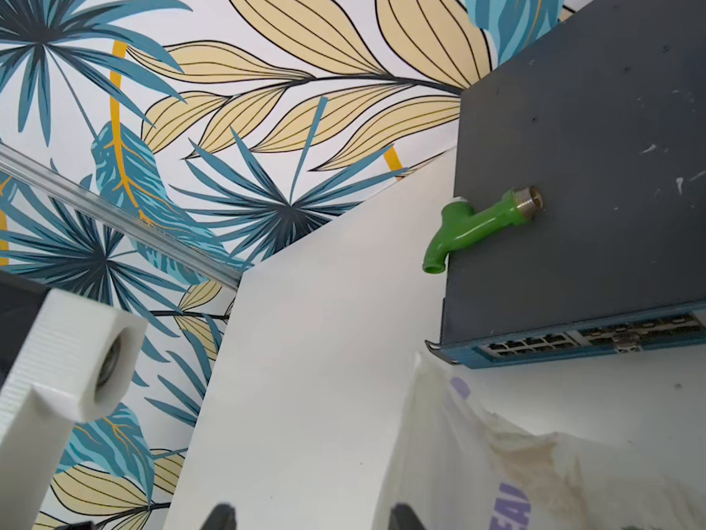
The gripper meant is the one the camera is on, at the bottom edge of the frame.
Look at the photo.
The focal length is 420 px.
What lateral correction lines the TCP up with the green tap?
right by 129 millimetres
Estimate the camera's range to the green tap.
351 millimetres
